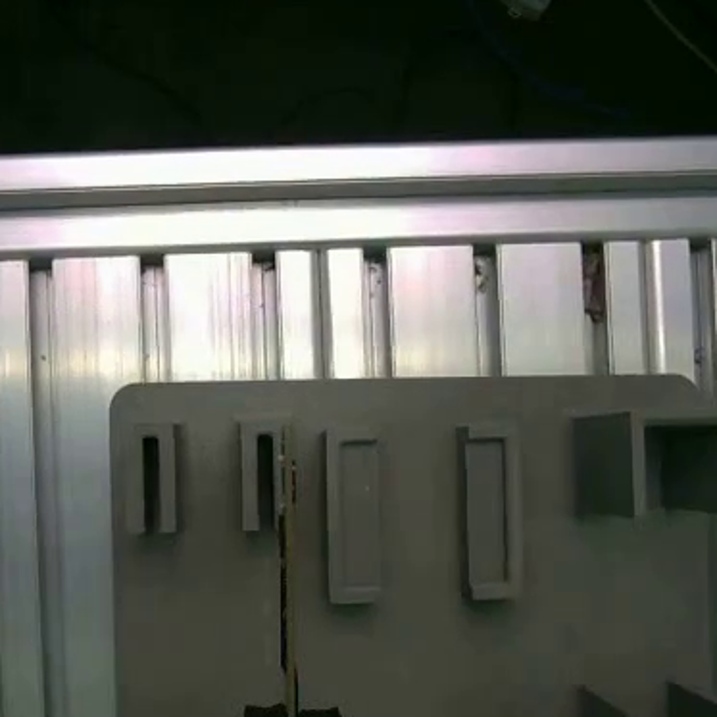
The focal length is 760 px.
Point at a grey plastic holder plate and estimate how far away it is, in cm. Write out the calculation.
Location: (458, 660)
Endpoints: (116, 593), (712, 593)
Apparent span = 712 − 116 = 596 px
Real span ≈ 20.8 cm
Depth = focal length × real span ÷ apparent span = 760 × 20.8 ÷ 596 = 26.5 cm
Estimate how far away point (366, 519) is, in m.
0.256
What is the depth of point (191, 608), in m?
0.261
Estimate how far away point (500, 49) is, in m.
1.104
